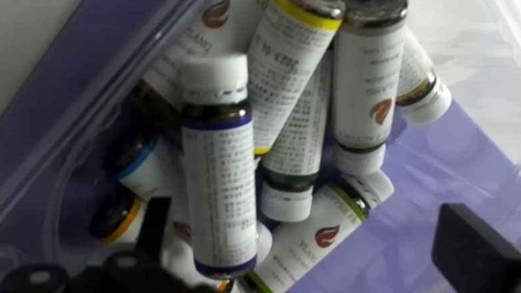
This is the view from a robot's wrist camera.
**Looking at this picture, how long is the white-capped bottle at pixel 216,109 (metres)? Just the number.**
0.08

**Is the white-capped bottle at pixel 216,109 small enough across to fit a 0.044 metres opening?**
Yes.

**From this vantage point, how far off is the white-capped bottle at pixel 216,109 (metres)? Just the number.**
0.15

